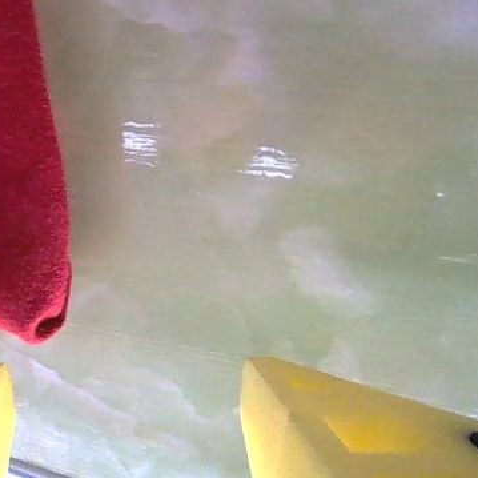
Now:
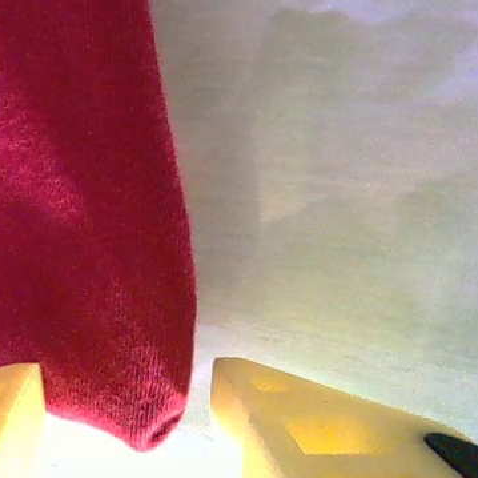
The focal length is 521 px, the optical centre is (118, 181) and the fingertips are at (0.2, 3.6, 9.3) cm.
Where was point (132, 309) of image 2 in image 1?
[23, 228]
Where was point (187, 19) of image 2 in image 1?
[64, 22]
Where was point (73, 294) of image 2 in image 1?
out of view
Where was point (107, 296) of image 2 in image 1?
[5, 218]
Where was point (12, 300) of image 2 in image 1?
out of view
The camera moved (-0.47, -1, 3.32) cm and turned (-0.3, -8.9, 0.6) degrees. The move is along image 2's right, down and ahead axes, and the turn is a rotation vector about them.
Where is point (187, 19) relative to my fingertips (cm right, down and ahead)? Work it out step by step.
Match in image 1: (64, 22)
Lens distortion: small
Without the rotation = (64, 22) rotated by (0.3, 8.9, -0.6) degrees = (143, 20)
Parallax in x = 143 − 187 = -44 px
Pixels from centre = 143 − 118 = 25 px
Depth = (focal length × move right − pixels from centre × move ahead) / parallax = (521 × (-0.47) − 25 × 3.32) / (-44) = (-244.87 − 83) / (-44) = -327.87 / (-44) = 7.5 cm
Right of the camera = (x − centre x) × depth / focal length = (187 − 118) × 7.5 / 521 = 1.0 cm
Down from the camera = (y − centre y) × depth / focal length = (19 − 181) × 7.5 / 521 = -2.3 cm
Offset = (right, down, depth) − fingertips = (1.0, -2.3, 7.5) − (0.2, 3.6, 9.3) = (0.8, -5.9, -1.8) cm
If I closed now, would that point be between the fingertips? no
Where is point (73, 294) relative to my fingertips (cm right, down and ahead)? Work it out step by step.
Match in image 1: out of view, so can't triangulate
Depth ≈ 10.4 cm
Right of the camera = (x − centre x) × depth / focal length = (73 − 118) × 10.4 / 521 = -0.9 cm
Down from the camera = (y − centre y) × depth / focal length = (294 − 181) × 10.4 / 521 = 2.3 cm
Offset = (right, down, depth) − fingertips = (-0.9, 2.3, 10.4) − (0.2, 3.6, 9.3) = (-1.1, -1.3, 1.1) cm
If I closed now, would that point be between the fingertips? no
